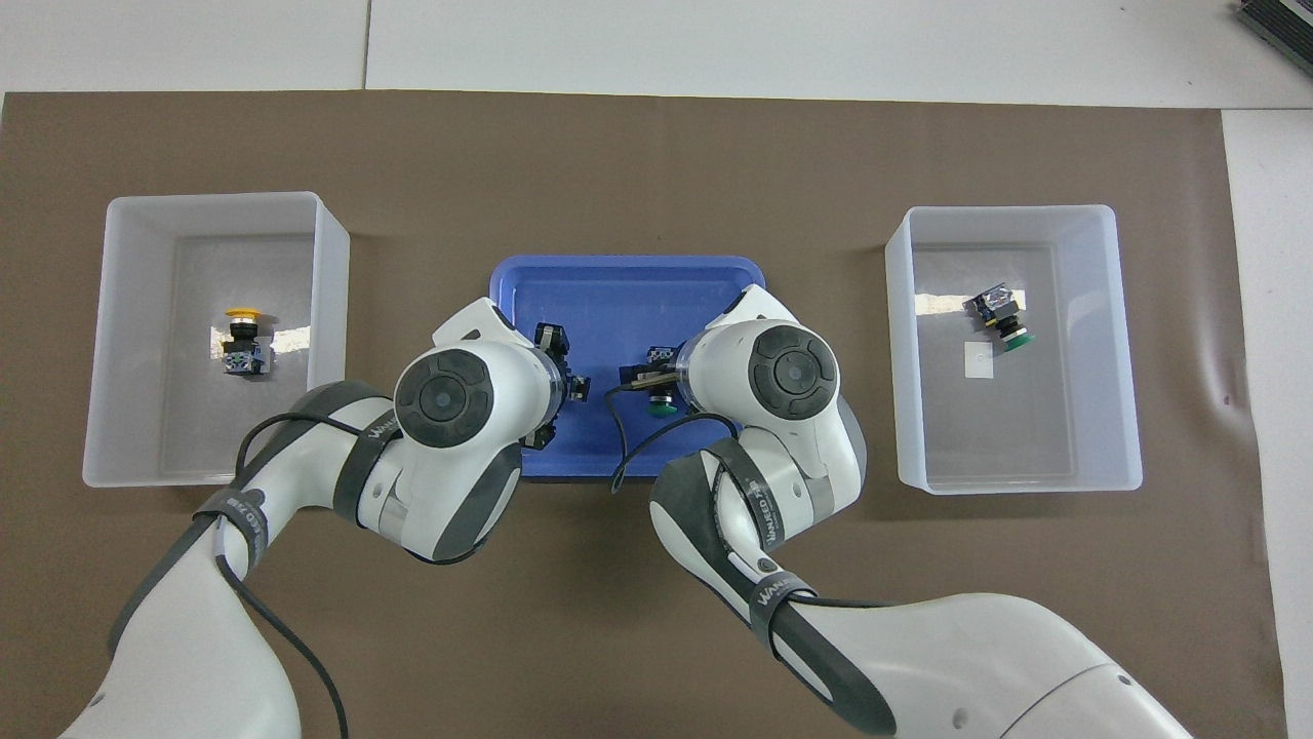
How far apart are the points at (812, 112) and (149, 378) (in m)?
0.895
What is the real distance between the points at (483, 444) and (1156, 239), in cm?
88.8
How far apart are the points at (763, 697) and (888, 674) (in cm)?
45.9
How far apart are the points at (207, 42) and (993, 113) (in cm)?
105.1
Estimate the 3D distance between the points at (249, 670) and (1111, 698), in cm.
46.0
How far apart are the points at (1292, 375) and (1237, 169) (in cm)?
27.5
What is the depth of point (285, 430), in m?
0.530
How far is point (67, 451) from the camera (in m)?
0.853
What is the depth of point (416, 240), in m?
0.898
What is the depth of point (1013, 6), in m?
0.962
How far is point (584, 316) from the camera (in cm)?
88.6
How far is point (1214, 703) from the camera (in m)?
0.833
